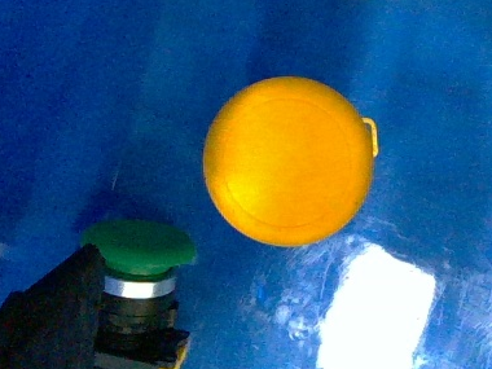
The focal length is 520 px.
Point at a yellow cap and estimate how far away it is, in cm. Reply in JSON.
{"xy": [289, 149], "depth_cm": 10.4}
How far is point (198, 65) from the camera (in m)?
0.185
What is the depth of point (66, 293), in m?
0.083
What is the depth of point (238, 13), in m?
0.185
